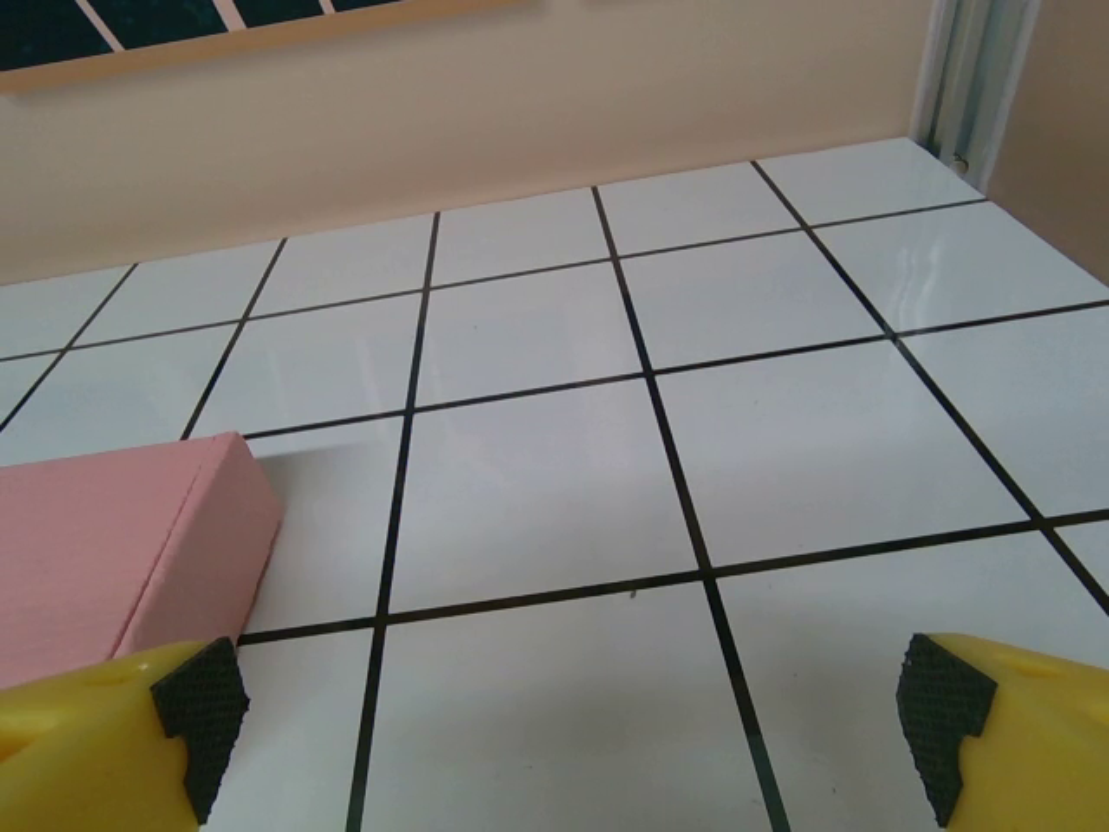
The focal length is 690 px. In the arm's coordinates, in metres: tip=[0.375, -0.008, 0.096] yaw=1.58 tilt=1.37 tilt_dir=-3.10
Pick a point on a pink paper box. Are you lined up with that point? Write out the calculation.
Pink paper box: pixel (136, 550)
Where the gripper would land if it went straight down: below the image
Error right in the image ≈ -0.125 m
Error up in the image ≈ 0.072 m
Image right, in the arm's axes = (cos(yaw), sin(yaw)) = (cos(1.58), sin(1.58)) = (-0.009, 1.000)
Image up, in the arm's axes = (-sin(yaw), cos(yaw)) = (-1.000, -0.009)
Move = error right × image right + error up × image up = -0.125 × (-0.009, 1.000) + 0.072 × (-1.000, -0.009) = (-0.071, -0.126) m
Target = tip + move = (0.375, -0.008) + (-0.071, -0.126) = (0.304, -0.134) m
Distance to move = √((-0.071)² + (-0.126)²) = 0.145 m
Lined up (within 0.02 m)? 0.145 ≥ 0.02, so no
